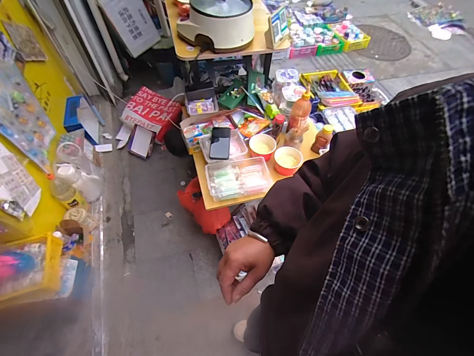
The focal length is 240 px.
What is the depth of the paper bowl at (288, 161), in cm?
100.1
